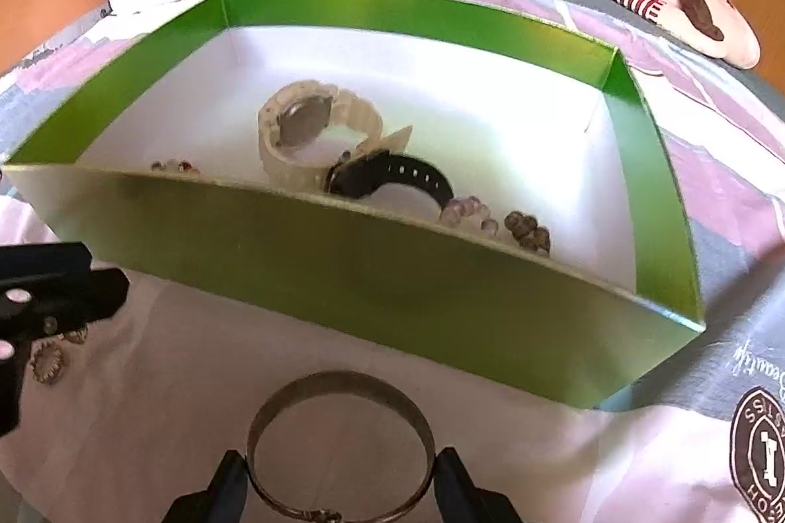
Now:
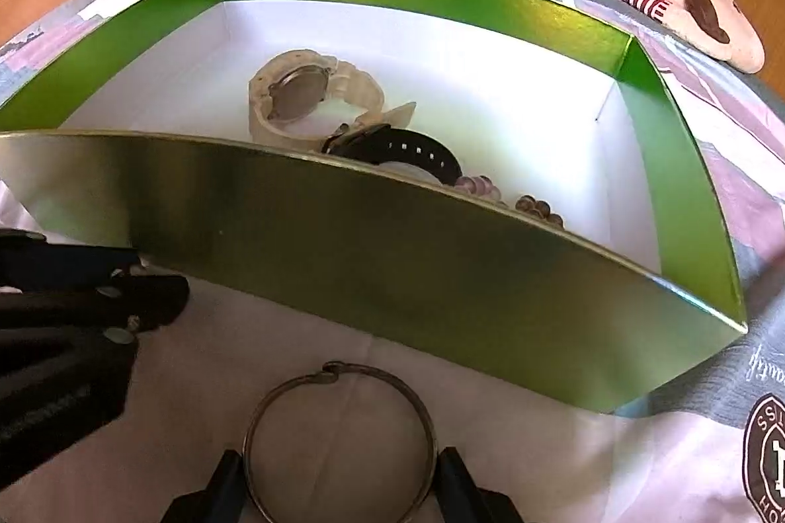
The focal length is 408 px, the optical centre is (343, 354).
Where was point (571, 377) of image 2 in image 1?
[554, 377]
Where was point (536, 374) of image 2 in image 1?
[520, 374]
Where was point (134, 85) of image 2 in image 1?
[149, 112]
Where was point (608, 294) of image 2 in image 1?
[570, 303]
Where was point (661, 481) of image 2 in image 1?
[646, 470]
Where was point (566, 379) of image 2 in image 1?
[550, 379]
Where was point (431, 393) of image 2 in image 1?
[427, 393]
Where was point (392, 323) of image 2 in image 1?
[391, 332]
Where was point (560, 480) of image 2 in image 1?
[546, 469]
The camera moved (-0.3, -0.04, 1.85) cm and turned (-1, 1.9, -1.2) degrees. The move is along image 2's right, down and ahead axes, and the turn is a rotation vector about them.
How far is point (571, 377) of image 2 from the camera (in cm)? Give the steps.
In image 1: (554, 377)
Lens distortion: too large to triangulate
Depth by eye: about 11.3 cm
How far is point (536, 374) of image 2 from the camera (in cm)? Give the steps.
In image 1: (520, 374)
Lens distortion: too large to triangulate
Depth by eye: about 12.0 cm
